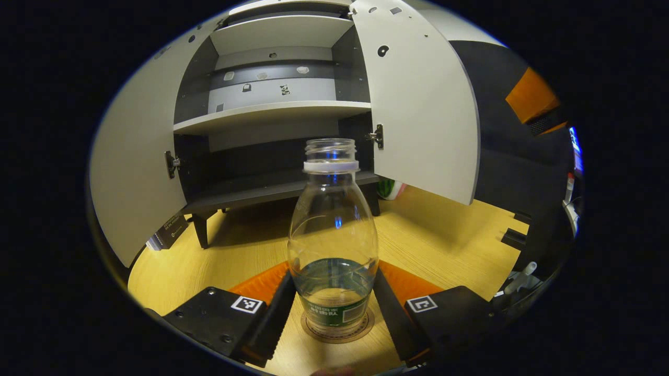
Of the pair the point at (x=368, y=225) and the grey cabinet at (x=272, y=109), the one farther out is the grey cabinet at (x=272, y=109).
The camera's distance to the point at (x=257, y=260) comes out to 0.29 metres.
Along the camera's viewing axis, the point at (x=369, y=172) is 0.42 metres out.
The camera's distance to the point at (x=267, y=93) comes out to 0.48 metres.
Comparing the point at (x=259, y=130) and the point at (x=416, y=271), the smaller distance from the camera belongs to the point at (x=416, y=271).
